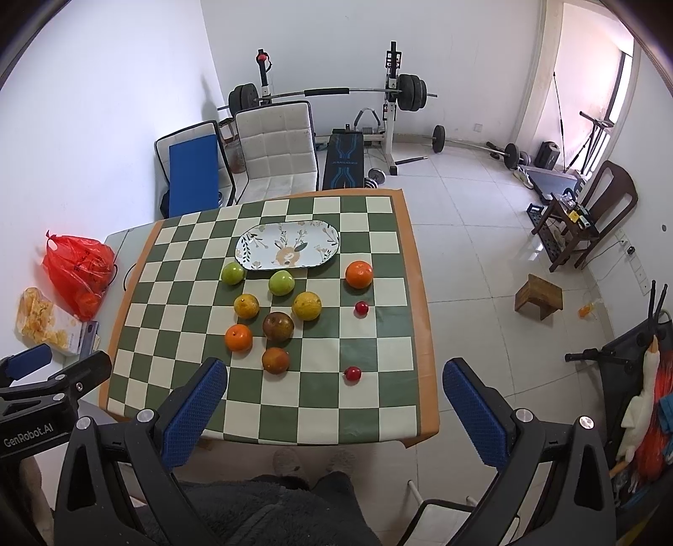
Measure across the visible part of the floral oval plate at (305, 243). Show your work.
Physical size: about 27.7 cm
Edges: (235, 248), (339, 241)
Size in pixels = sqrt((339 - 235)^2 + (248 - 241)^2) = 104 px
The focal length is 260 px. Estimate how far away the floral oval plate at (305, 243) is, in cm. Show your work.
Depth = focal length * physical size / size in pixels = 260 * 27.7 / 104 = 69.2 cm
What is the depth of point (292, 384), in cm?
49.5
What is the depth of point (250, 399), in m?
0.480
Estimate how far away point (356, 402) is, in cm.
47.1
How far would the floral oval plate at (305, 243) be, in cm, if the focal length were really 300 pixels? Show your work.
Depth = focal length * physical size / size in pixels = 300 * 27.7 / 104 = 79.9 cm
